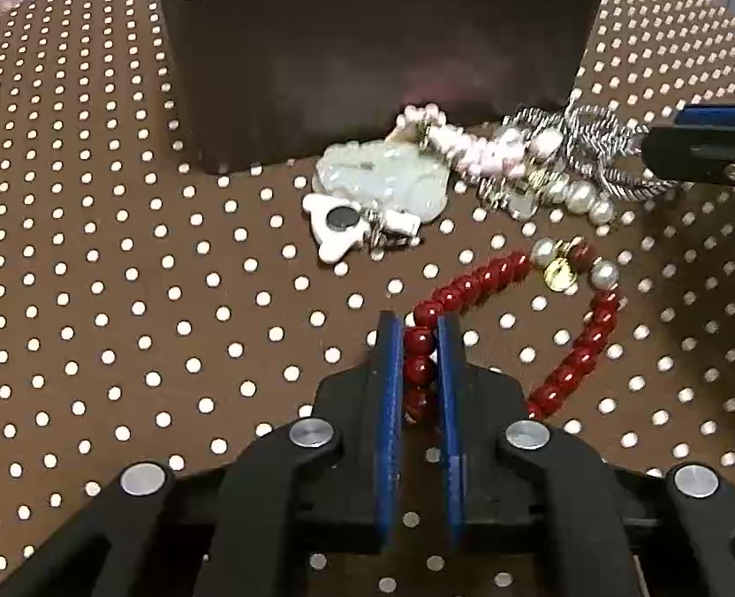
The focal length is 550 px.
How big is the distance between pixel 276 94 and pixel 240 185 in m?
0.03

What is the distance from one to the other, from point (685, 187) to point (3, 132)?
0.27m

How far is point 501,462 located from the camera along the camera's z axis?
81mm

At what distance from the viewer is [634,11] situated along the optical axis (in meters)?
0.24

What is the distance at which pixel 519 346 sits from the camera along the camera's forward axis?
5.74 inches

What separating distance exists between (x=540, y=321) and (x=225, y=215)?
10.0cm

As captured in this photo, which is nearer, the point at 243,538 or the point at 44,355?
the point at 243,538

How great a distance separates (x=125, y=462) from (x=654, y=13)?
0.32 metres

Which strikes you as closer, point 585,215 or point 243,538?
point 243,538

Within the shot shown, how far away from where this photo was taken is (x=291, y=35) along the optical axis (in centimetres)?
13.6

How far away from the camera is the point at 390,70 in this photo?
6.18 inches

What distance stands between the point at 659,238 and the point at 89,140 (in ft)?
0.68

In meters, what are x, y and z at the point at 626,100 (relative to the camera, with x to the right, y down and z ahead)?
(0.110, -0.081, 0.202)

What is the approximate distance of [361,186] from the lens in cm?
16.5

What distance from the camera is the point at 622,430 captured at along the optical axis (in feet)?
0.43

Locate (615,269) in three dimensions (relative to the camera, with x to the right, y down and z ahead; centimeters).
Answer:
(7.5, -0.7, 15.5)

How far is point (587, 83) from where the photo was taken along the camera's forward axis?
20.6 cm

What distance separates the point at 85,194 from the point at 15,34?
0.14 meters

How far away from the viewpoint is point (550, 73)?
176mm

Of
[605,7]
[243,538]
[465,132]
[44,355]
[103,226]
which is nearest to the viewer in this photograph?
[243,538]

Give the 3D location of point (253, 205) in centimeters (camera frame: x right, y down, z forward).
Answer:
(-3.6, -2.9, 16.8)

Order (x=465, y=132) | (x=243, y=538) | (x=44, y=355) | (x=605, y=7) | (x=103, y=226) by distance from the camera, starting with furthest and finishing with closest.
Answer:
(x=605, y=7) → (x=465, y=132) → (x=103, y=226) → (x=44, y=355) → (x=243, y=538)

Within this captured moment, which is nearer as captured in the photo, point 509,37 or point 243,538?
point 243,538
